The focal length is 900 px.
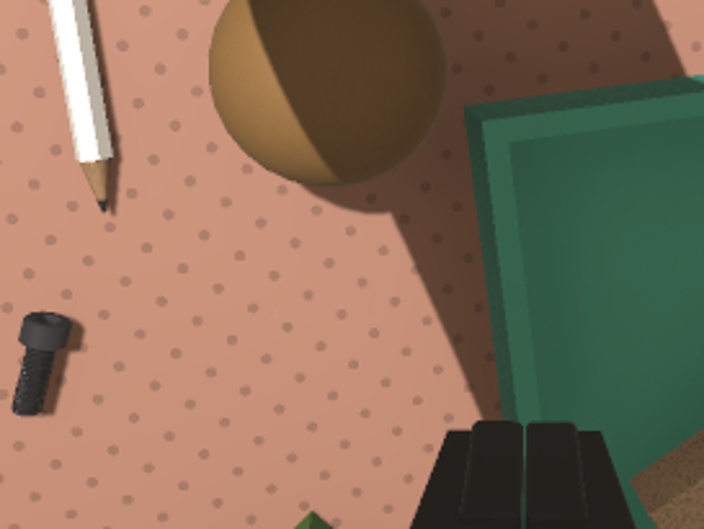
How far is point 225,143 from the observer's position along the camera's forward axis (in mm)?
264

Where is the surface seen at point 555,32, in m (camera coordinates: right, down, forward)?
(0.059, -0.068, 0.253)

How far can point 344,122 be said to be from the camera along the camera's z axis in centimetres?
20.5

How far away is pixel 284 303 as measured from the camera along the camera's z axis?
0.28 meters

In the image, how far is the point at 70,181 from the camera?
0.27 metres

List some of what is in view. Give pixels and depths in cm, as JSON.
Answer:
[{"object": "bolt", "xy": [37, 359], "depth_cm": 27.1}, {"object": "ball", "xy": [328, 70], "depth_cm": 20.0}]

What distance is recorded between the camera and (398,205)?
268 mm

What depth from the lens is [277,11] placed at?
20.3 centimetres

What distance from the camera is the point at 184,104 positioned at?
261mm

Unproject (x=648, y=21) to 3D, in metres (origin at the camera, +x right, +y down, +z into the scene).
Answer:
(0.087, -0.072, 0.252)

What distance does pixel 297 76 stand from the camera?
0.20m
